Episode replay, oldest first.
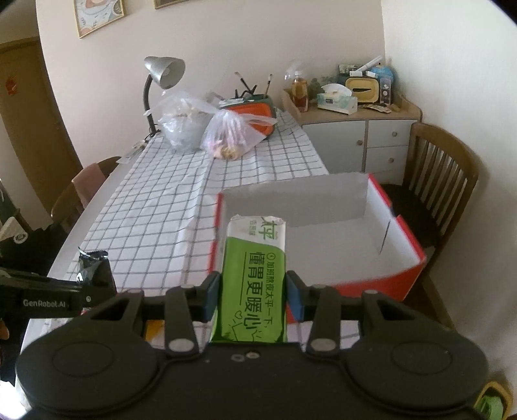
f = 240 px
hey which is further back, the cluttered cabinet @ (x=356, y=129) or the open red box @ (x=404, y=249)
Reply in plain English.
The cluttered cabinet.
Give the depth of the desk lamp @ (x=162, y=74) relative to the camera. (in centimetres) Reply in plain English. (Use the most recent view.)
It's 71.5cm away.
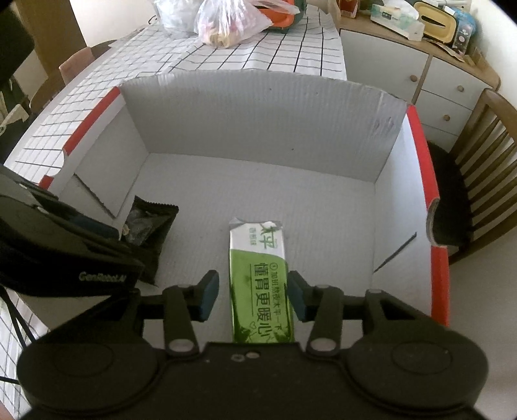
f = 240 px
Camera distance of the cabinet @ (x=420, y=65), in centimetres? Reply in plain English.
I'd say 47.1cm.
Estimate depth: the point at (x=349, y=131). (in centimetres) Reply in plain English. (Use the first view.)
It's 88.4cm away.
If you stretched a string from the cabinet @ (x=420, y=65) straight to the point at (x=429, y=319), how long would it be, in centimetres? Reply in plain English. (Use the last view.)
~77.6cm
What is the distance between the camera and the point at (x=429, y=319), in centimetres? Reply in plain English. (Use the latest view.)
5.8cm.
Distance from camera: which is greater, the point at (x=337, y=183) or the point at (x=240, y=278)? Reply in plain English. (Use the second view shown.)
The point at (x=337, y=183) is the farther one.
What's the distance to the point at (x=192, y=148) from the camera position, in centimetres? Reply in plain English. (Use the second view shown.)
Its depth is about 25.5cm.
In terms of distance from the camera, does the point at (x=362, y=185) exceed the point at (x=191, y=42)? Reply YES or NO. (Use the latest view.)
NO
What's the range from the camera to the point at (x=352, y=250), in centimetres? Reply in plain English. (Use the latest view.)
Looks like 20.2cm.
